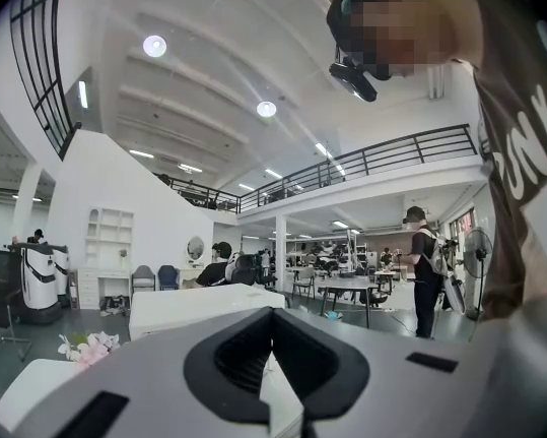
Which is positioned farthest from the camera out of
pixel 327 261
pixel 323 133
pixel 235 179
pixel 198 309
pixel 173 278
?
pixel 235 179

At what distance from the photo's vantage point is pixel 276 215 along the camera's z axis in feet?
15.537

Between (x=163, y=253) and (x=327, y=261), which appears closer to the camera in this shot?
(x=163, y=253)

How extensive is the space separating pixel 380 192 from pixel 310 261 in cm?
241.8

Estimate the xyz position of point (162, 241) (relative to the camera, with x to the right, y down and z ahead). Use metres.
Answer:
(-2.499, 0.464, 2.969)

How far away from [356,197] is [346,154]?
1202 millimetres

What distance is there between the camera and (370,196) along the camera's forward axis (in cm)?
306.6

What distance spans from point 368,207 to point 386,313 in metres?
2.717

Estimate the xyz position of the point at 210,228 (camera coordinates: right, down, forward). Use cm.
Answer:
(-173.6, 23.5, 402.7)

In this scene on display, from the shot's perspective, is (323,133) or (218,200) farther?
(218,200)

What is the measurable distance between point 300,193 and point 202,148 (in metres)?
4.696

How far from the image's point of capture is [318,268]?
362.3cm

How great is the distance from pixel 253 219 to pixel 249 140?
10.179 ft

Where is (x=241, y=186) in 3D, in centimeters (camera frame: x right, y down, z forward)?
(-160.6, -163.7, 750.6)

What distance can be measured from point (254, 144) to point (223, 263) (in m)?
5.390

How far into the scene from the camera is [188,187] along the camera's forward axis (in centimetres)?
496.7

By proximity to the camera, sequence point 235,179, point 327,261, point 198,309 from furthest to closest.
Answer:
point 235,179, point 327,261, point 198,309

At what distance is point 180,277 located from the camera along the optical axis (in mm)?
2926

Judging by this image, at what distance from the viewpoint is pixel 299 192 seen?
4773mm

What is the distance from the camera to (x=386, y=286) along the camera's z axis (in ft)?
12.411

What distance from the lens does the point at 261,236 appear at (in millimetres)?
6620

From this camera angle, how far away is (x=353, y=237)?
3.433 meters

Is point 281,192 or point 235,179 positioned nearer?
point 281,192
